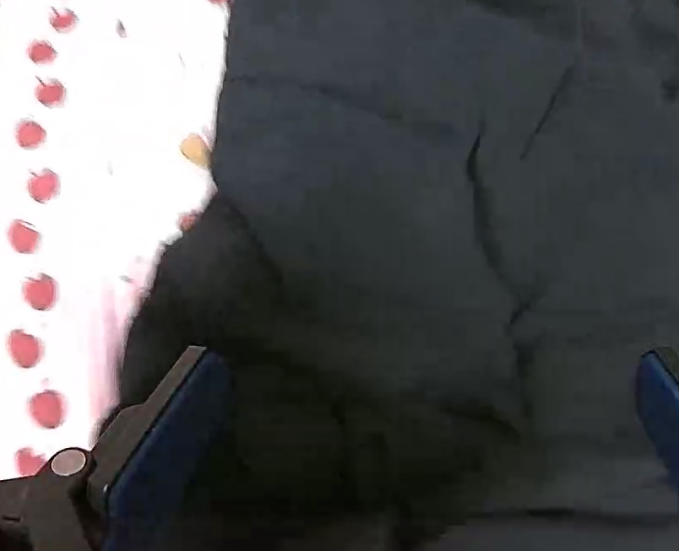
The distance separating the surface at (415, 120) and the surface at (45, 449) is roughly 21.2 centimetres.
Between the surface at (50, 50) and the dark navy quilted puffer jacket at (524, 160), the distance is 24.2 centimetres.
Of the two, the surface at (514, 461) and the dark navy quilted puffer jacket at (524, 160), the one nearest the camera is the surface at (514, 461).
